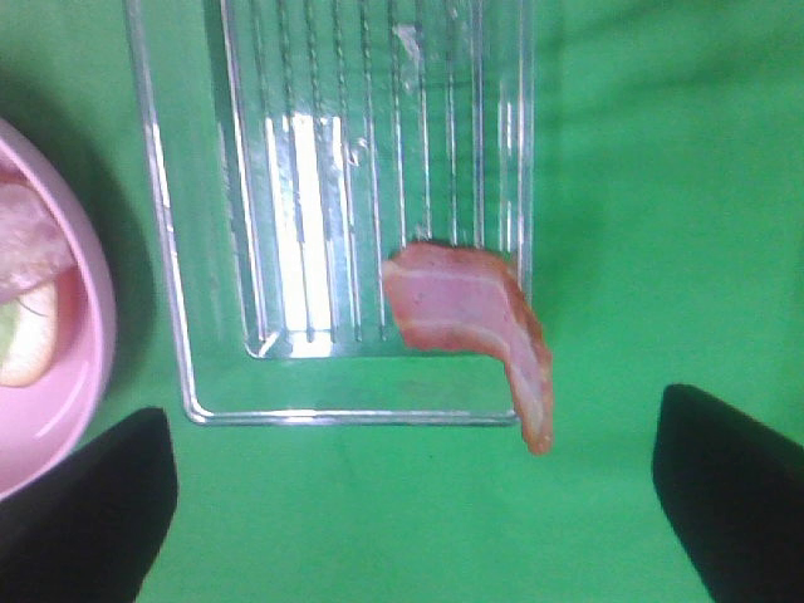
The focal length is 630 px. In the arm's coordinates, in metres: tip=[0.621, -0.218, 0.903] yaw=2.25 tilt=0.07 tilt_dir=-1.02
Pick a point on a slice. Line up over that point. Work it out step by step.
Slice: at (29, 317)
Spot straight below the gripper: (418, 227)
Gap right in the picture ≈ -0.162 m
Gap up in the picture ≈ -0.039 m
Picture right, in the arm's axes = (cos(yaw), sin(yaw)) = (cos(2.25), sin(2.25)) = (-0.628, 0.778)
Picture up, in the arm's axes = (-sin(yaw), cos(yaw)) = (-0.778, -0.628)
Move = gap right × picture right + gap up × picture up = -0.162 × (-0.628, 0.778) + (-0.039) × (-0.778, -0.628) = (0.132, -0.102) m
Goal = tip + move = (0.621, -0.218) + (0.132, -0.102) = (0.753, -0.320) m
Distance to move = √(0.132² + (-0.102)²) = 0.167 m
Lined up before the move (within 0.02 m)? 0.167 ≥ 0.02, so no
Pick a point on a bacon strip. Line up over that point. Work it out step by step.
Bacon strip: at (456, 298)
Spot straight below the gripper: (418, 227)
Gap right in the picture ≈ 0.016 m
Gap up in the picture ≈ -0.027 m
Picture right, in the arm's axes = (cos(yaw), sin(yaw)) = (cos(2.25), sin(2.25)) = (-0.628, 0.778)
Picture up, in the arm's axes = (-sin(yaw), cos(yaw)) = (-0.778, -0.628)
Move = gap right × picture right + gap up × picture up = 0.016 × (-0.628, 0.778) + (-0.027) × (-0.778, -0.628) = (0.011, 0.029) m
Goal = tip + move = (0.621, -0.218) + (0.011, 0.029) = (0.632, -0.189) m
Distance to move = √(0.011² + 0.029²) = 0.031 m
Lined up before the move (within 0.02 m)? 0.031 ≥ 0.02, so no
